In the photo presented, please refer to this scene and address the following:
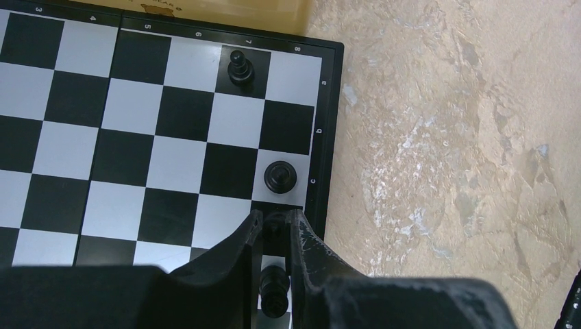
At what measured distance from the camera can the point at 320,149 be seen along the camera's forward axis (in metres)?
0.184

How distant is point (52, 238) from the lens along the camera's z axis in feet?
0.547

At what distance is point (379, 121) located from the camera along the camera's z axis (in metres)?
0.206

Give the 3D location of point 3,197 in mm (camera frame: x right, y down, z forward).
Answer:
(-166, 17, 166)

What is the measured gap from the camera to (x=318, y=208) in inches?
7.14

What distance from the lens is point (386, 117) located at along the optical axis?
0.679 ft

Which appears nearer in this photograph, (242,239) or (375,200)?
(242,239)

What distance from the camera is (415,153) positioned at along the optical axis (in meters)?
0.207

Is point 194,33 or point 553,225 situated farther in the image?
point 553,225

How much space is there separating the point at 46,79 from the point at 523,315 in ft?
1.136

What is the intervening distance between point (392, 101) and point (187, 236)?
6.41 inches

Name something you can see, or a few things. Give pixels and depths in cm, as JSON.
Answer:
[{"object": "pawn", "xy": [242, 67], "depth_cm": 17.3}, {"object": "small black-and-white checkered chessboard", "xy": [331, 123], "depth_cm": 18.7}]

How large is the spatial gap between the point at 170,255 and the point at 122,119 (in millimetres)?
86

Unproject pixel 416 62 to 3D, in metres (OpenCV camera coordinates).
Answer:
(0.088, -0.076, 0.213)

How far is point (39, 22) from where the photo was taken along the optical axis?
177 millimetres

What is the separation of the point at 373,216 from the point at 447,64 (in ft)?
0.408

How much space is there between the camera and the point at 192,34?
7.27 inches

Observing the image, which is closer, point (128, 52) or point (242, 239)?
point (242, 239)
